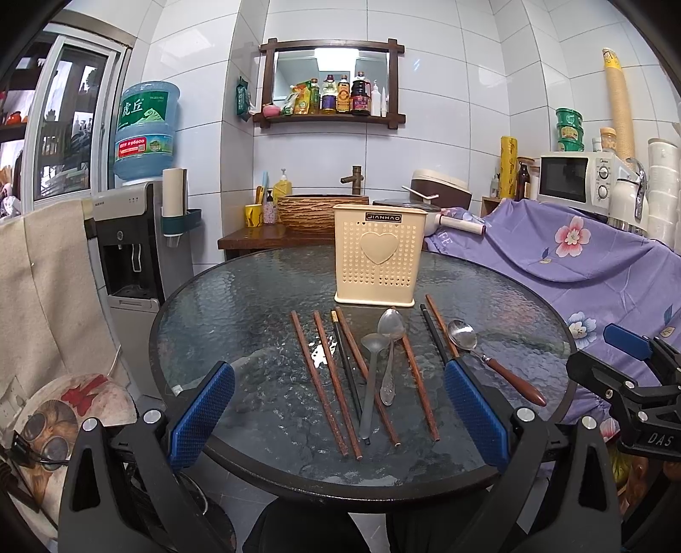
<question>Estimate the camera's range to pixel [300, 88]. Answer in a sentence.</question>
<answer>That's 102.1 cm.</answer>
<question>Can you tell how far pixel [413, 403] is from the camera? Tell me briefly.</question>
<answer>22.6 cm, roughly.</answer>
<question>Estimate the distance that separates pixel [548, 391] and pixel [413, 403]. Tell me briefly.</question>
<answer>About 17.3 cm.</answer>
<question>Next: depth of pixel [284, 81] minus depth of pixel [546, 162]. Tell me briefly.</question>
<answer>by 26.0 cm</answer>
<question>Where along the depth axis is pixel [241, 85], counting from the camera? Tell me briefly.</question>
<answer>About 83.2 cm.</answer>
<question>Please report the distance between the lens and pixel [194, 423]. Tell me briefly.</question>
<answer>Close to 7.1 cm.</answer>
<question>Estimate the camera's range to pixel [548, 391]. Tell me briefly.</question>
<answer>Estimated at 21.2 cm.</answer>
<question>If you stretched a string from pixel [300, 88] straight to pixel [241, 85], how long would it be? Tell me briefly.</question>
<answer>approx 32.1 cm</answer>
